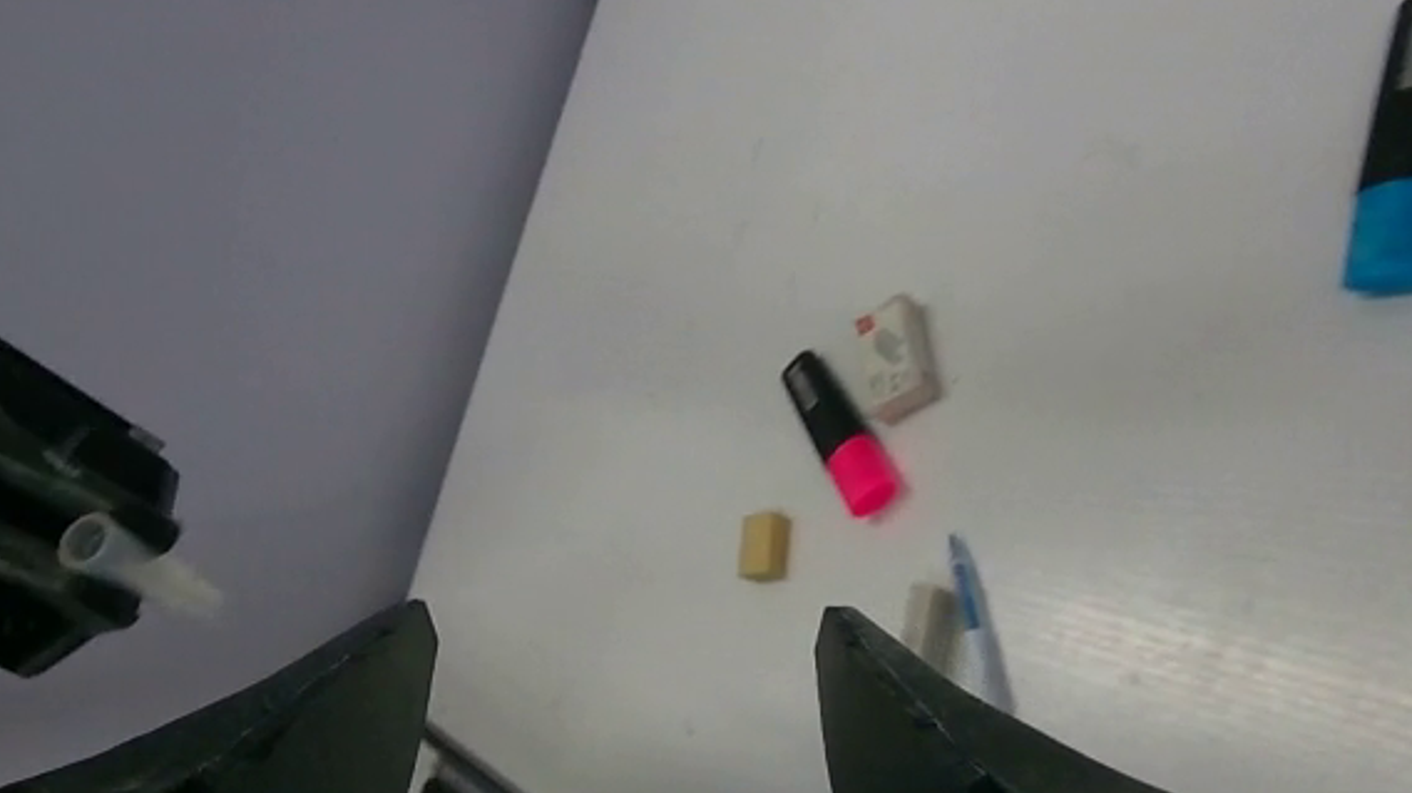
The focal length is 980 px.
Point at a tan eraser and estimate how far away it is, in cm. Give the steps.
Pixel: (766, 533)
Edges: (764, 513), (764, 580)
Size in the image = 580 − 513 = 67 px
Actual size ≈ 3.4 cm
Distance = focal length × actual size ÷ size in the image = 980 × 3.4 ÷ 67 = 49.7 cm
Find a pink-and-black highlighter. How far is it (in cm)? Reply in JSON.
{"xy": [861, 471], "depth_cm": 44.9}
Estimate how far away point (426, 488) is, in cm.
87.5
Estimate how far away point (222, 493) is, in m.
0.775
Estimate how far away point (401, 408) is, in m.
0.854
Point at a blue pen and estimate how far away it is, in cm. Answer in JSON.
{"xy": [980, 652], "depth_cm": 38.8}
